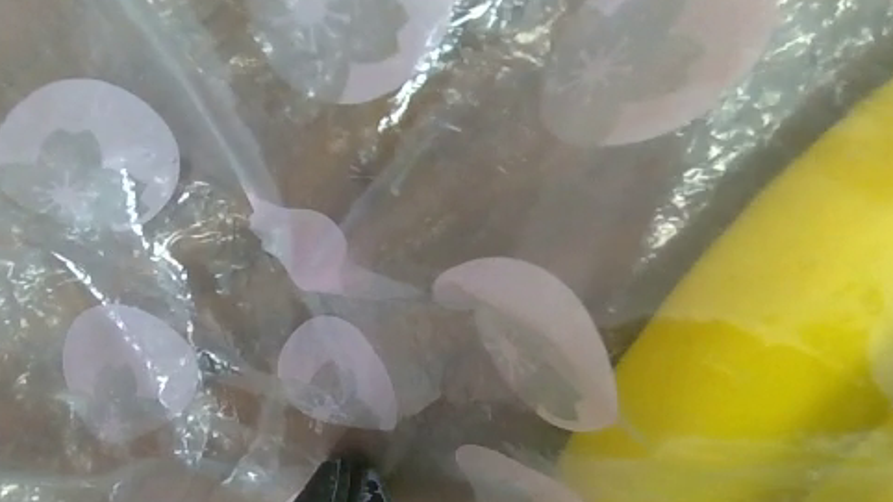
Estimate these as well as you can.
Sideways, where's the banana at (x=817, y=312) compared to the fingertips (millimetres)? right by 70
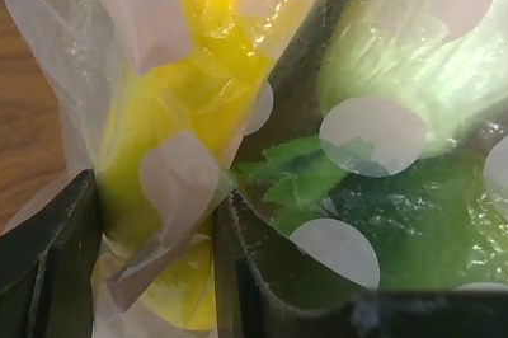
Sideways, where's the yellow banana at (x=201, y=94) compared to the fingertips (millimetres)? right by 12
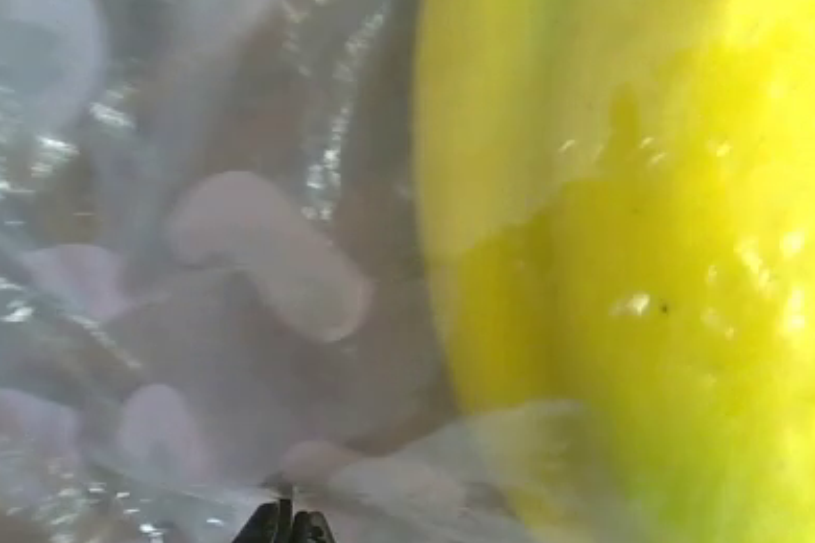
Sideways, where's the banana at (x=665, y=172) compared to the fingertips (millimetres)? right by 50
